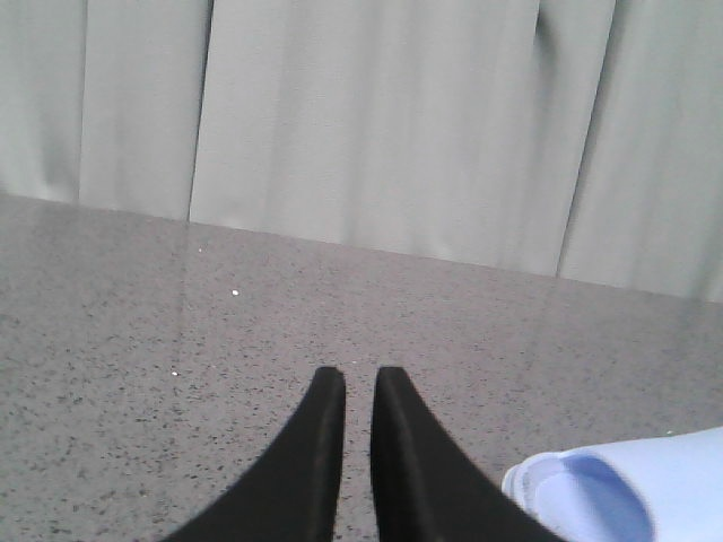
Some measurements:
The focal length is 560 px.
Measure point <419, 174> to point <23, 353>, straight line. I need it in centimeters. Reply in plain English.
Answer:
The real-world distance between point <419, 174> and point <23, 353> is approximately 43.2 centimeters.
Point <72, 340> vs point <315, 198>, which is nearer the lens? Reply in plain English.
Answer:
In the comparison between point <72, 340> and point <315, 198>, the closer to the camera is point <72, 340>.
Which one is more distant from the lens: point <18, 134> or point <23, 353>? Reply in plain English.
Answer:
Of the two, point <18, 134> and point <23, 353>, the farther is point <18, 134>.
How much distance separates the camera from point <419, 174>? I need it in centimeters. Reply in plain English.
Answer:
From where the picture was taken, point <419, 174> is about 63.5 centimeters away.
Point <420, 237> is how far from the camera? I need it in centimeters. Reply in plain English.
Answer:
Point <420, 237> sits 65.2 centimeters from the camera.
